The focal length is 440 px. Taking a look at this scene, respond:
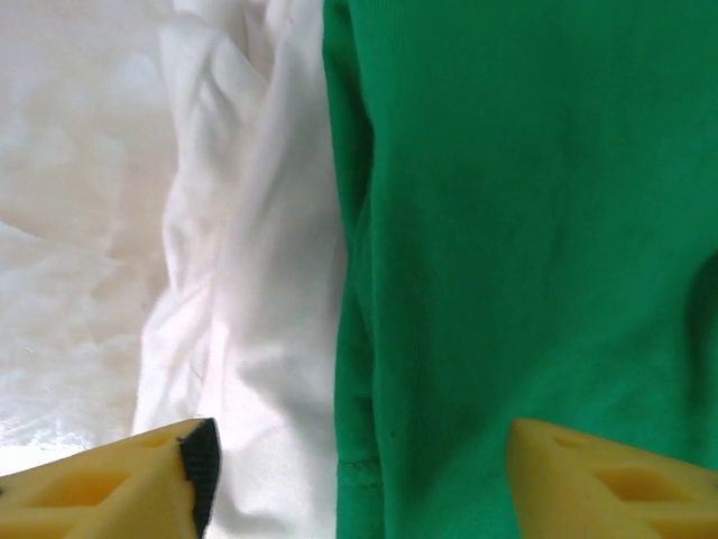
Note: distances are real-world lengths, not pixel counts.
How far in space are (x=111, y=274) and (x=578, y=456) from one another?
0.164 meters

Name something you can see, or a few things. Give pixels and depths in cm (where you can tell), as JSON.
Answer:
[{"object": "white shirt", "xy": [247, 303], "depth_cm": 13.2}, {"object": "green shirt", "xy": [516, 225]}, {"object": "bare table", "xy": [67, 225], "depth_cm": 16.0}]

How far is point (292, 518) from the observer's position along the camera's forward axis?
0.447 feet

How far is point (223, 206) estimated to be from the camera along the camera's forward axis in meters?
0.134

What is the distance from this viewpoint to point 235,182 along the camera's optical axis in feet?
0.428

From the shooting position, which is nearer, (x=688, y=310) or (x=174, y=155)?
(x=688, y=310)

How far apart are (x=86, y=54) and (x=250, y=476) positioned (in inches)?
6.05

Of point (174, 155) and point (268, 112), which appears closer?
point (268, 112)

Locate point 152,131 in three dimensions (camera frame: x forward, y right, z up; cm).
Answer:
(16.3, -7.7, 5.3)

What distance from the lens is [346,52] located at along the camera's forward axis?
11.7cm

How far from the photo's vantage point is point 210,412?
14.8cm

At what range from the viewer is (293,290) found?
0.439ft

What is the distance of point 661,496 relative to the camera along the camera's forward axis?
2.66 inches

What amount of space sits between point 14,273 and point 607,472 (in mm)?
188

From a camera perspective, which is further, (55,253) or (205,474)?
(55,253)

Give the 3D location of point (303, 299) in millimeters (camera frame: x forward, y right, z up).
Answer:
(136, -17, -8)

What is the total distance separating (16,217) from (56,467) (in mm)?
122

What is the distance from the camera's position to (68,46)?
15.1 centimetres
